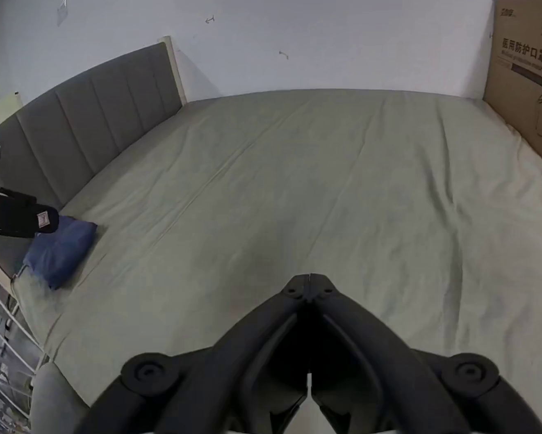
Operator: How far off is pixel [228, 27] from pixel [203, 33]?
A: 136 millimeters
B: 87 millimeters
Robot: A
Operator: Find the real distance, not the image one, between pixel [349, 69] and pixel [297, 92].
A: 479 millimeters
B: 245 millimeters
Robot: B
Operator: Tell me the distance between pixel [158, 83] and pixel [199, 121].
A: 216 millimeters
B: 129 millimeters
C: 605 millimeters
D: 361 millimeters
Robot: D
